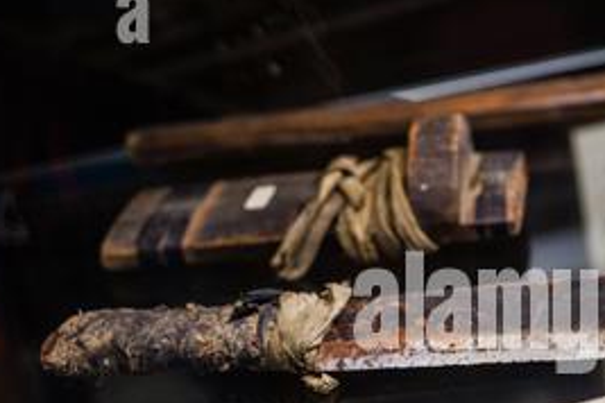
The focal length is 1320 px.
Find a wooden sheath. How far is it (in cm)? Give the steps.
Location: (277, 204)
Edges: (105, 241), (526, 177)
Size in the image = √((526 - 105)² + (241 - 177)²) = 426 px
Actual size ≈ 24.1 cm
Distance from the camera = focal length · actual size / size in the image = 1320 · 24.1 / 426 = 74.7 cm
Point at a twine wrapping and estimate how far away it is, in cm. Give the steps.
Location: (354, 216)
Edges: (273, 259), (404, 189)
Size in the image = √((404 - 273)² + (259 - 189)²) = 149 px
Actual size ≈ 8.3 cm
Distance from the camera = focal length · actual size / size in the image = 1320 · 8.3 / 149 = 73.5 cm
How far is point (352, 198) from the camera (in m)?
0.74
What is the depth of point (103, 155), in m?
0.88
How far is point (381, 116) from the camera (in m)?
0.81
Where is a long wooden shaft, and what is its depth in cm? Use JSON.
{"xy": [481, 107], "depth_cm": 82.5}
